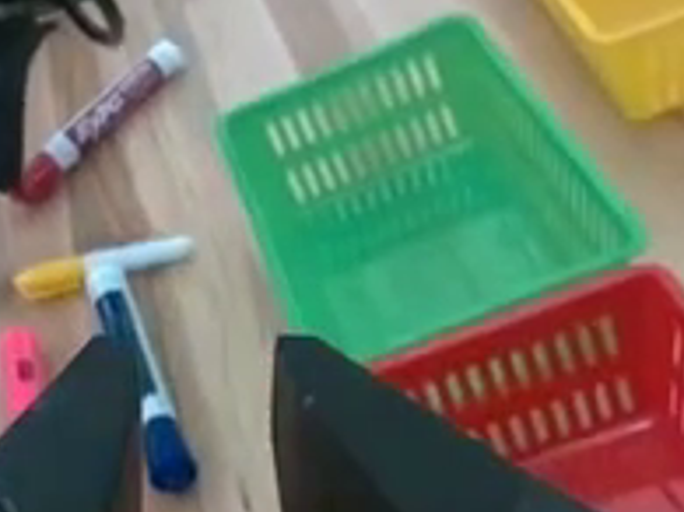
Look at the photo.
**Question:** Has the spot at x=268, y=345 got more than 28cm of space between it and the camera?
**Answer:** yes

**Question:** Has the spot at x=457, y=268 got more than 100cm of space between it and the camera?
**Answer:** no

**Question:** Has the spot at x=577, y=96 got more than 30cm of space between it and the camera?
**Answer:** yes

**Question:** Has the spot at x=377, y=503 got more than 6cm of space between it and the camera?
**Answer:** yes

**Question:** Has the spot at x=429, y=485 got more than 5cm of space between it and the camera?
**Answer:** yes

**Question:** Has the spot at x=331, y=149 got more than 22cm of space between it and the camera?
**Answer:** yes

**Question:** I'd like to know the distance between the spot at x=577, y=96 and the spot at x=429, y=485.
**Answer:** 45.0cm

